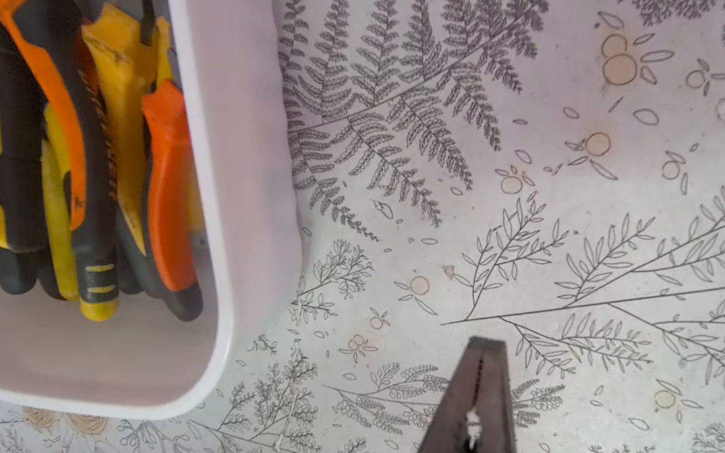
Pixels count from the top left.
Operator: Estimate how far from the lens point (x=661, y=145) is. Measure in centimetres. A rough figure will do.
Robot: Roughly 14 centimetres.
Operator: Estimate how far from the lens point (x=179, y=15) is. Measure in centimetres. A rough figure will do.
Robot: Roughly 15 centimetres.
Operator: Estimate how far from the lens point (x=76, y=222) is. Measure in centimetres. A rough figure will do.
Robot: Roughly 19 centimetres.
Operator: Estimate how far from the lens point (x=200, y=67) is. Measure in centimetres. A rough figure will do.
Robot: Roughly 15 centimetres.
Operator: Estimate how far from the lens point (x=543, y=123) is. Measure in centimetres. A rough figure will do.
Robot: Roughly 15 centimetres.
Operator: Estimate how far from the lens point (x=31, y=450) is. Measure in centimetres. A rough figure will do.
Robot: Roughly 28 centimetres.
